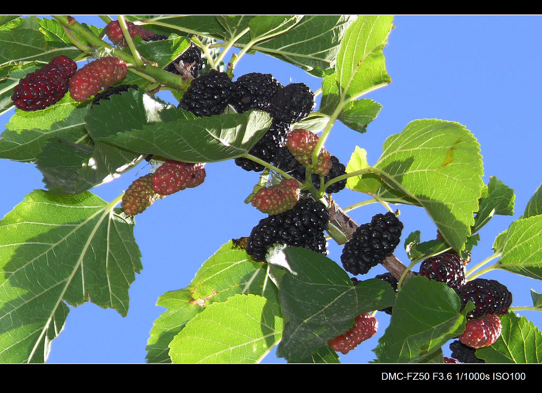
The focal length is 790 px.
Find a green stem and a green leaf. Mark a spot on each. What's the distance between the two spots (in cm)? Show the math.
Green stem: at (125, 56), depth ≈ 26.8 cm
Green leaf: at (197, 137), depth ≈ 22.9 cm
Difference in the image plane ≈ 4.1 cm
Depth difference = 26.8 - 22.9 = 3.9 cm
Total distance = √(difference in the image plane² + depth difference²) = √(4.1² + 3.9²) = 5.7 cm
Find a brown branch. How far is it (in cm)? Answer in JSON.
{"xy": [351, 228], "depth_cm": 27.1}
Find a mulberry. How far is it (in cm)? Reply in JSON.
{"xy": [289, 228], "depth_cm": 25.5}
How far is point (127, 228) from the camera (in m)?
0.30
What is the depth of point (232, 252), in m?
0.30
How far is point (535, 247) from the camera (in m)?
0.26
